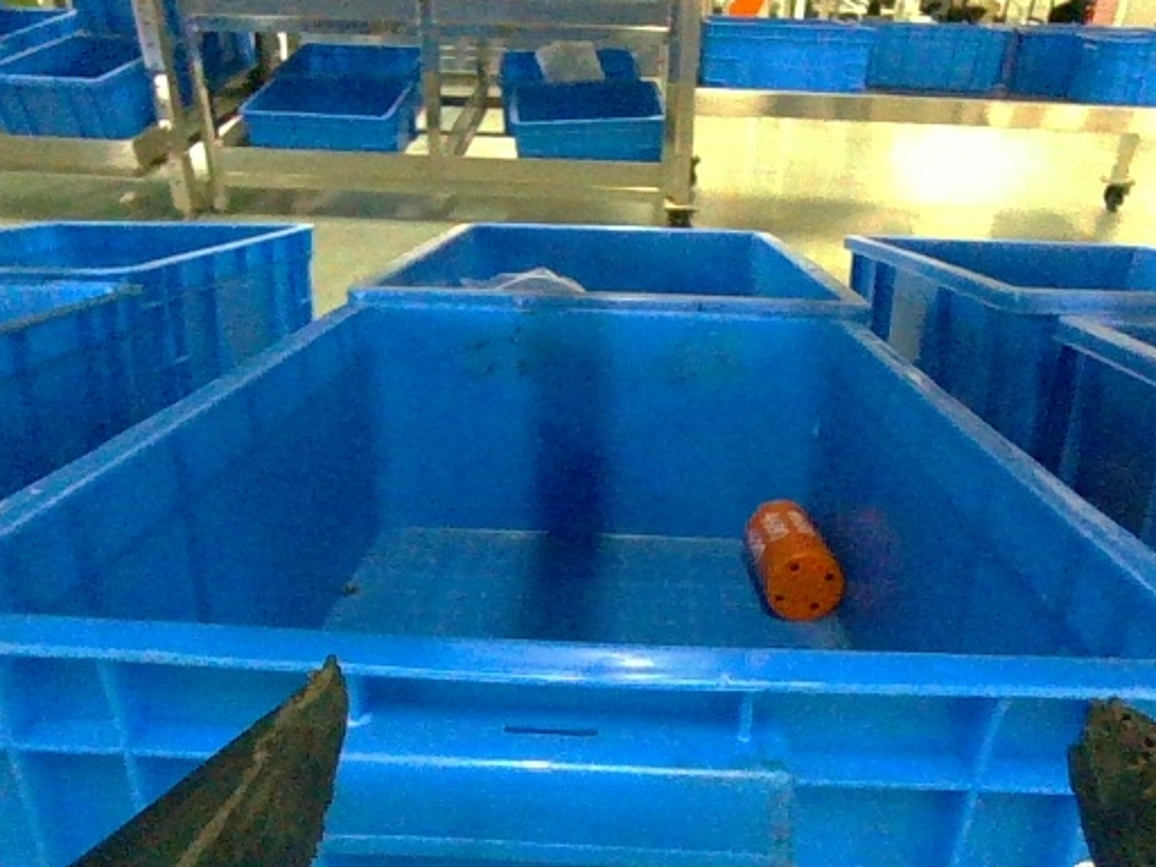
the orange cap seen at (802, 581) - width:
4.1cm
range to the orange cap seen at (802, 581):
51.8cm
